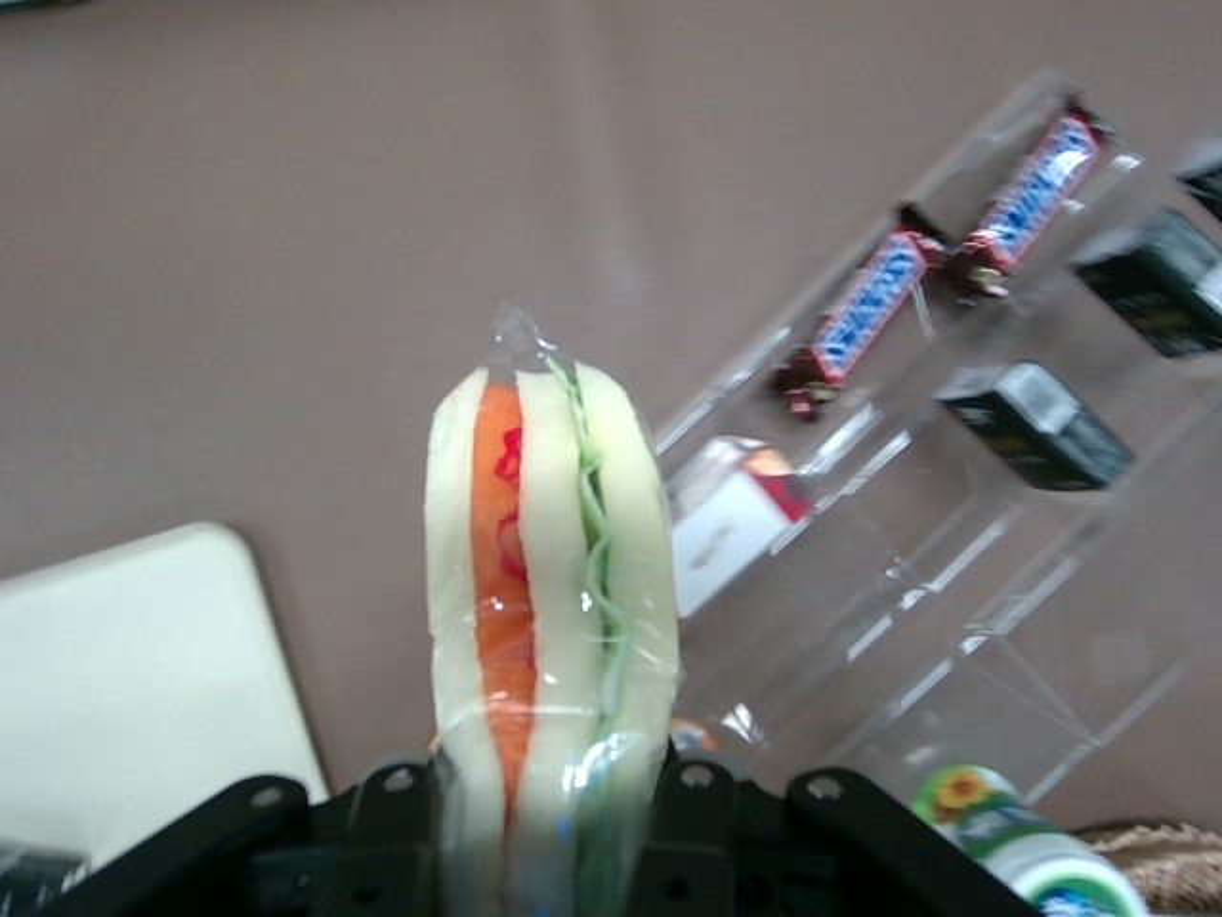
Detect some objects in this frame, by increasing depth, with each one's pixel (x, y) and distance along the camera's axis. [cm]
white green bottle: [974, 809]; 30.7 cm
black box: [1020, 409]; 34.0 cm
black box: [1161, 276]; 34.2 cm
chocolate bar: [816, 371]; 43.6 cm
chocolate bar: [980, 266]; 43.8 cm
clear plastic tray: [930, 606]; 48.2 cm

